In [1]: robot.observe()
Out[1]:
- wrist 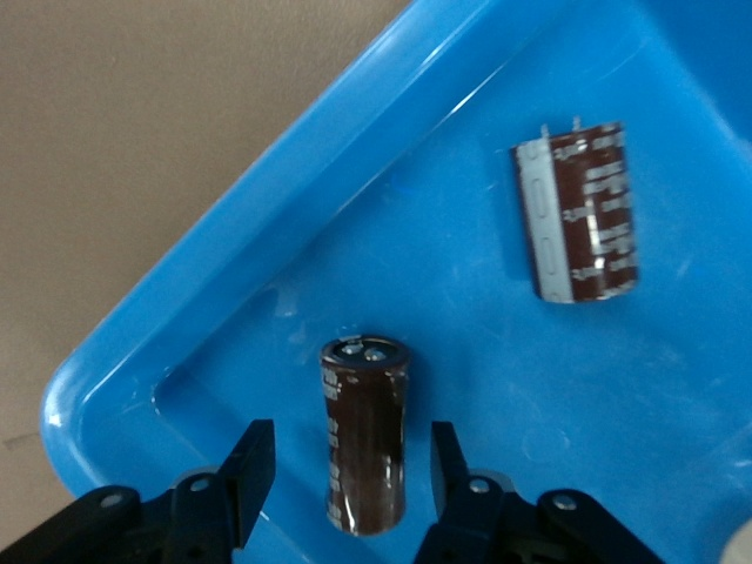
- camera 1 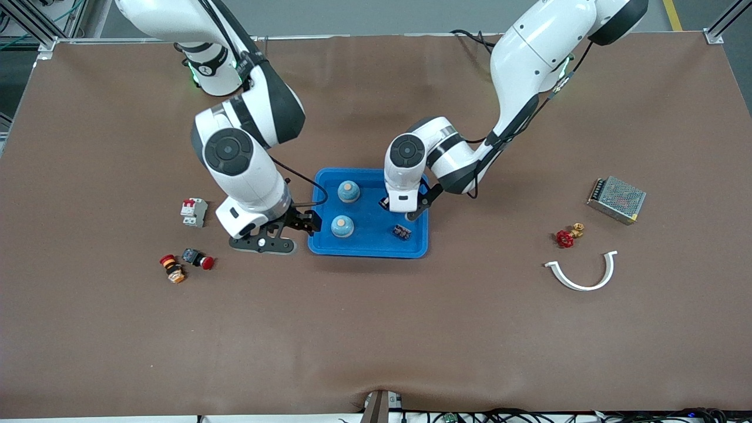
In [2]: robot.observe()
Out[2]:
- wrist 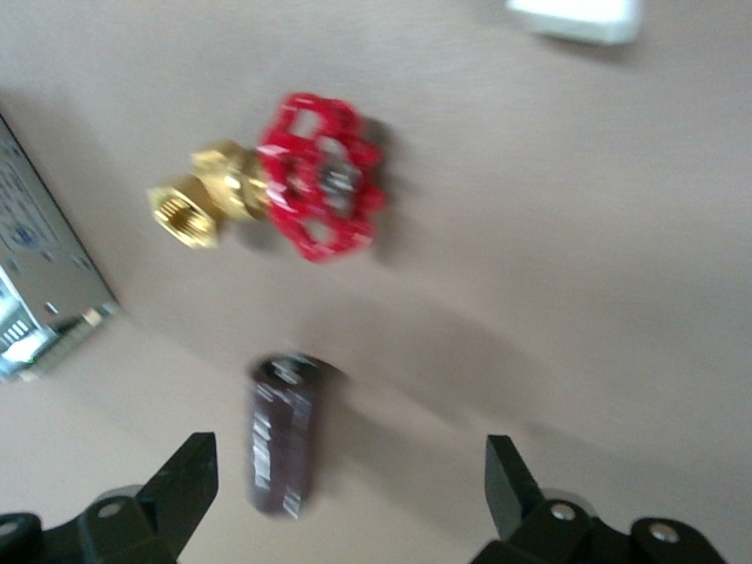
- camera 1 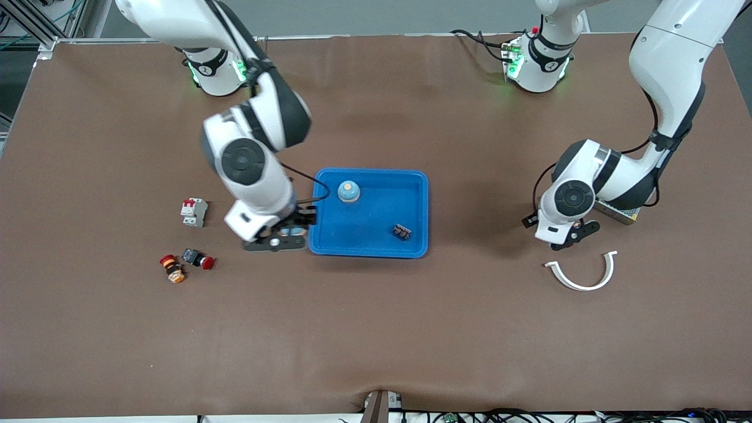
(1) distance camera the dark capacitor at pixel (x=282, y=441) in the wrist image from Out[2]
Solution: 17.7 cm
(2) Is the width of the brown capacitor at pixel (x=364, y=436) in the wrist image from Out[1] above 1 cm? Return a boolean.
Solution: true
